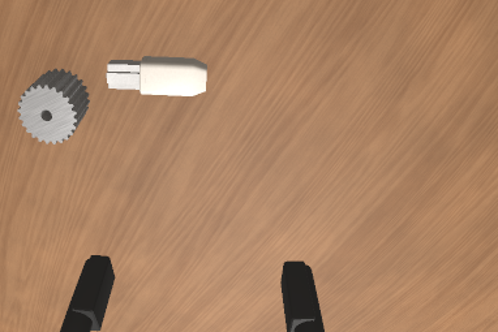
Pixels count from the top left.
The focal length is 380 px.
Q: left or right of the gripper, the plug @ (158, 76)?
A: Left.
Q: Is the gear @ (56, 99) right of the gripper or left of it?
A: Left.
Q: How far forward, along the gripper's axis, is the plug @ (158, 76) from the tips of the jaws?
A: About 6.6 cm.
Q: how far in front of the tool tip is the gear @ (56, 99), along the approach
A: About 5.5 cm.
